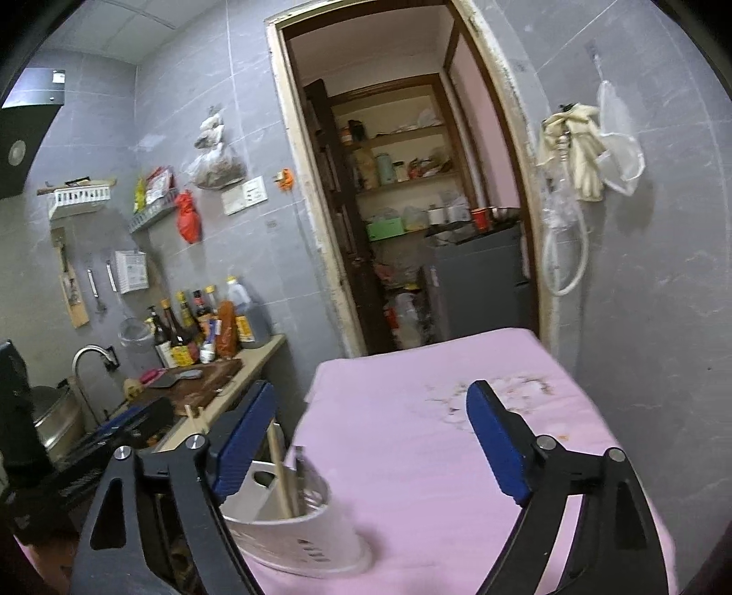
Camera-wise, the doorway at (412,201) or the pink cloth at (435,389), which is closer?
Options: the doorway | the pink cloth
the pink cloth
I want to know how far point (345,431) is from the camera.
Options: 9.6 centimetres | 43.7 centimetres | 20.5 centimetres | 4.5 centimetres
43.7 centimetres
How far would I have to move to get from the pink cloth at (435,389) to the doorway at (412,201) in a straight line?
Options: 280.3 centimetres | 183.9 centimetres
183.9 centimetres
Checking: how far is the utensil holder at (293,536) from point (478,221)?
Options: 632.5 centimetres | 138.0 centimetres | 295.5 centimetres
138.0 centimetres
